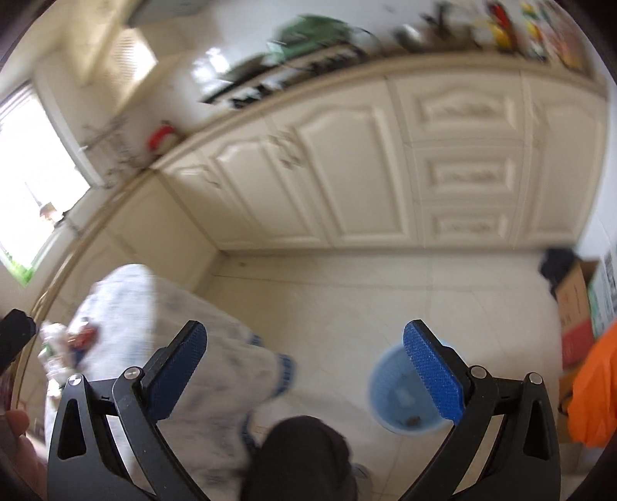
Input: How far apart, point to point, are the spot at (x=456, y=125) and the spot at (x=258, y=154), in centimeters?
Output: 66.0 centimeters
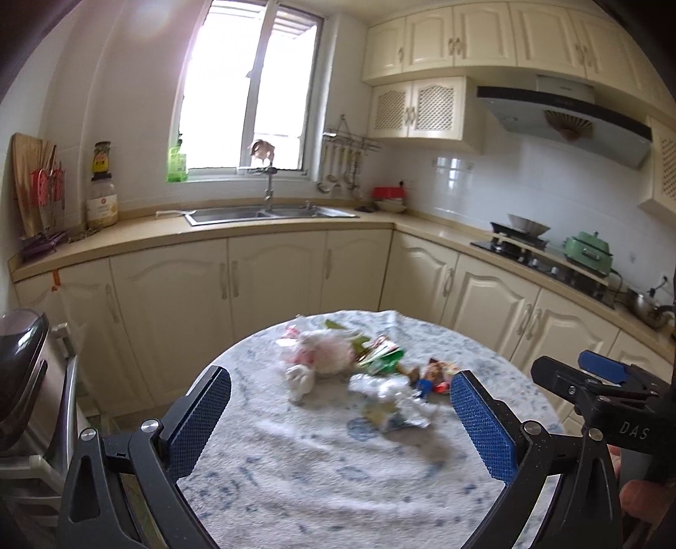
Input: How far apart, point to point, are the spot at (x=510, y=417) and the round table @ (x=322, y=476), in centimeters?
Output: 20.7 centimeters
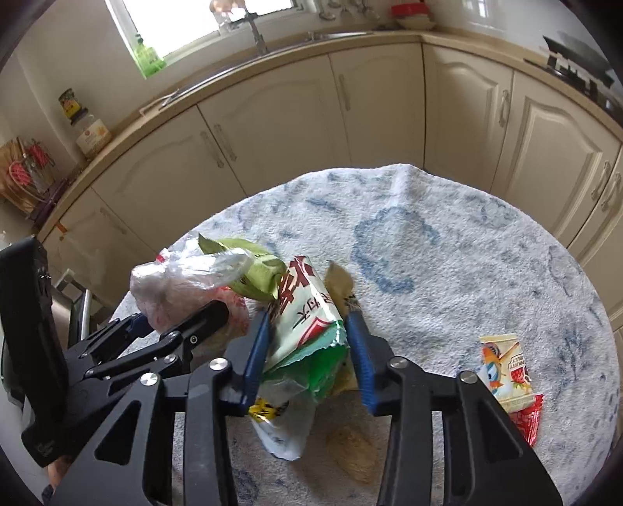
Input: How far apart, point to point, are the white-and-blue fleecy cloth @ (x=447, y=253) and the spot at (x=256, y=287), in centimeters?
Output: 13.6 centimeters
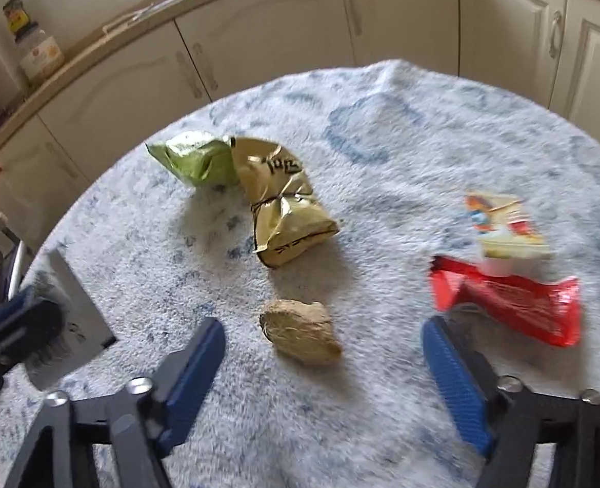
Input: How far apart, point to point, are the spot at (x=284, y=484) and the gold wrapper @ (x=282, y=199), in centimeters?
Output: 12.6 centimeters
